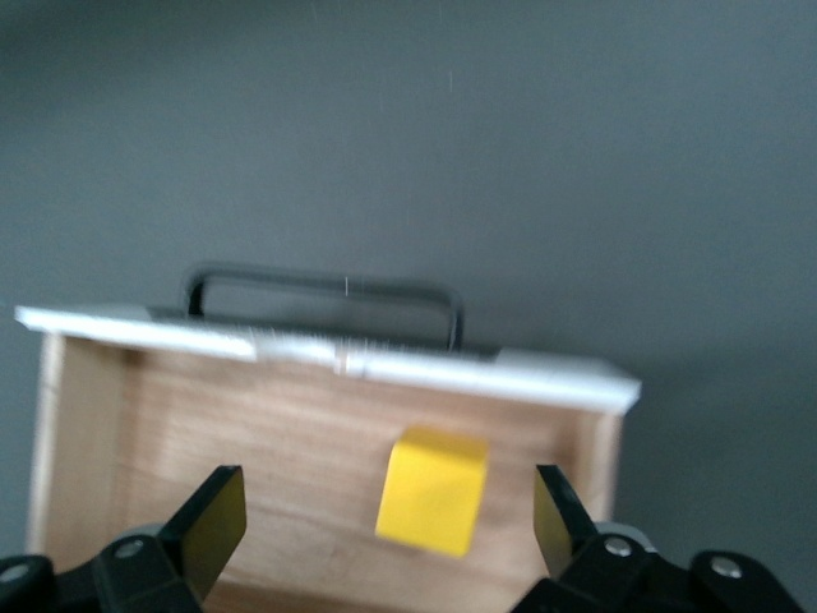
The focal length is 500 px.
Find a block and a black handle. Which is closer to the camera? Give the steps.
Block: pixel (438, 469), depth ~ 28.3 cm
Black handle: pixel (359, 287), depth ~ 41.3 cm
Comparison: 28.3 < 41.3
Closer: block
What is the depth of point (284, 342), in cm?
25.4
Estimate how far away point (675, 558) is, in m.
0.39
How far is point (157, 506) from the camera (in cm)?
34.5
